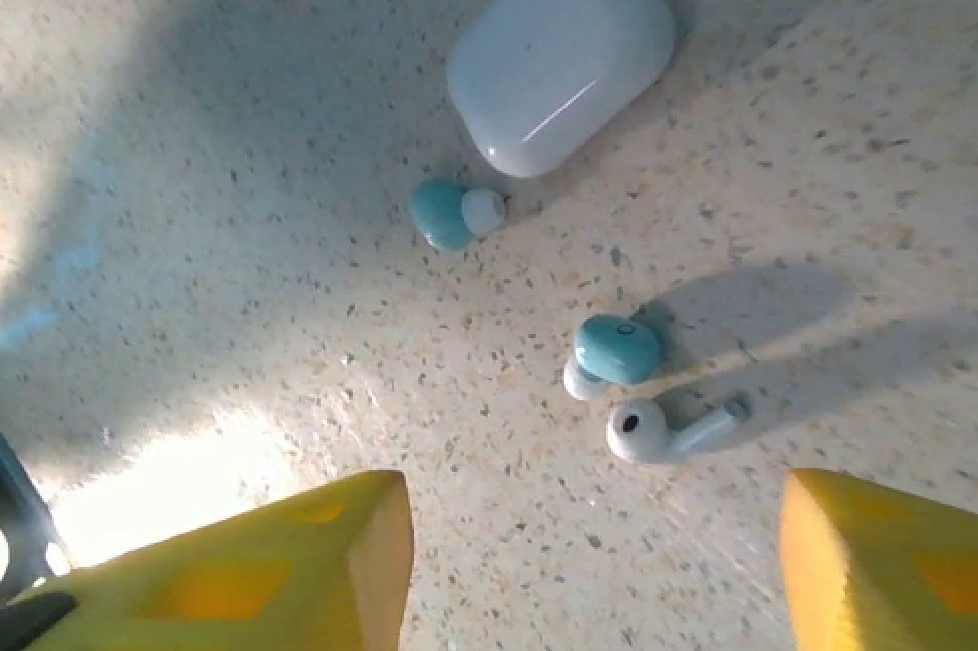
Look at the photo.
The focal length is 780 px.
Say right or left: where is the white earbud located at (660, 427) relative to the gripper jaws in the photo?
Right.

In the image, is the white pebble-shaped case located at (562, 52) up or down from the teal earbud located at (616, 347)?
Up.

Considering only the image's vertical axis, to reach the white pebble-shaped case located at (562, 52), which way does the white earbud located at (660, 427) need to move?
Up.

